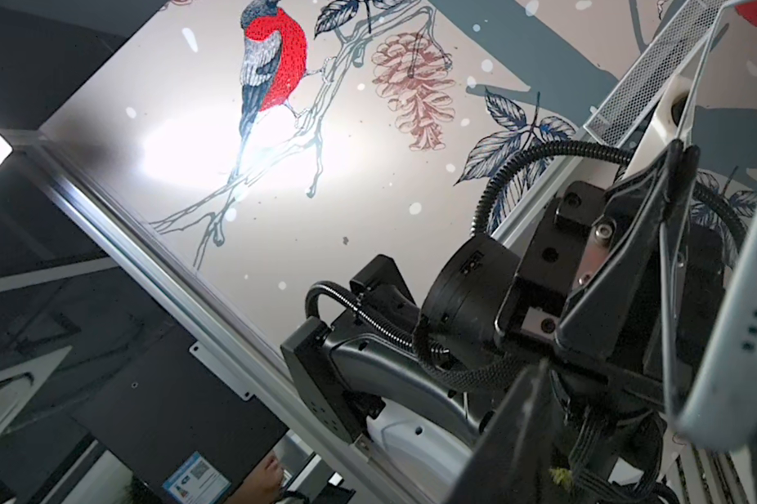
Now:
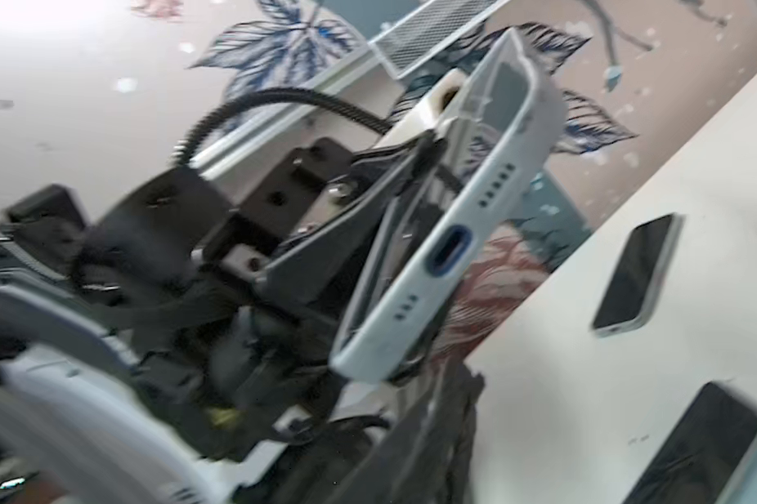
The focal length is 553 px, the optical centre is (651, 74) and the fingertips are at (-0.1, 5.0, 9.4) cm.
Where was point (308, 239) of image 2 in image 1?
[590, 288]
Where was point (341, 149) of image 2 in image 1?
[593, 189]
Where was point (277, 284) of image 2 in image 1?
[573, 343]
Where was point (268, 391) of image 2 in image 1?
[595, 450]
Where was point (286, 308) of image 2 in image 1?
[588, 366]
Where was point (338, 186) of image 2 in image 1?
[600, 228]
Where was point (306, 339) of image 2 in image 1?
[618, 394]
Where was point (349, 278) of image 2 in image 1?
[641, 322]
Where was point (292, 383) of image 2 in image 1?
[614, 439]
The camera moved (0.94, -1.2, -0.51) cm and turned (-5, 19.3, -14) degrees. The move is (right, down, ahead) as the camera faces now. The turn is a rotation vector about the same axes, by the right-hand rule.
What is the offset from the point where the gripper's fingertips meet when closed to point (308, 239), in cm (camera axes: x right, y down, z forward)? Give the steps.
Match in image 1: (590, 288)
Lens distortion: small, but non-square pixels can throw off triangulation
Depth by eye: about 21.3 cm
Right of the camera: about -13.3 cm
Down from the camera: about 6.0 cm
Offset = (right, down, depth) - fingertips = (-13.3, 6.0, 21.3) - (-0.1, 5.0, 9.4) = (-13.2, 1.0, 11.9) cm
Between the fingers? no
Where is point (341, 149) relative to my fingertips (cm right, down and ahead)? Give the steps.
Match in image 1: (593, 189)
Lens distortion: small, but non-square pixels can throw off triangulation
Depth by eye: about 26.1 cm
Right of the camera: about -14.7 cm
Down from the camera: about 3.3 cm
Offset = (right, down, depth) - fingertips = (-14.7, 3.3, 26.1) - (-0.1, 5.0, 9.4) = (-14.6, -1.7, 16.7) cm
Between the fingers? no
